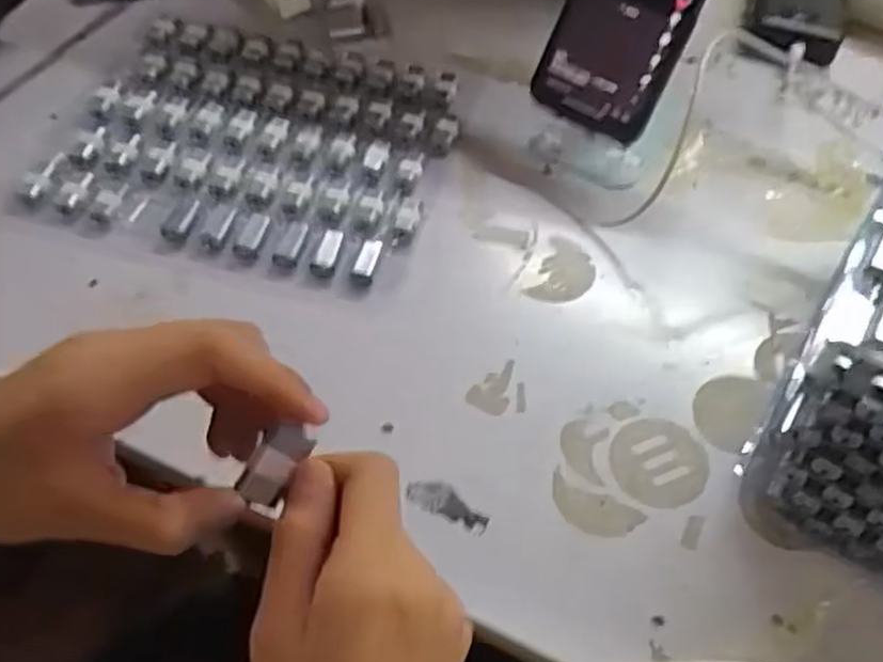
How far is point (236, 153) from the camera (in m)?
0.525
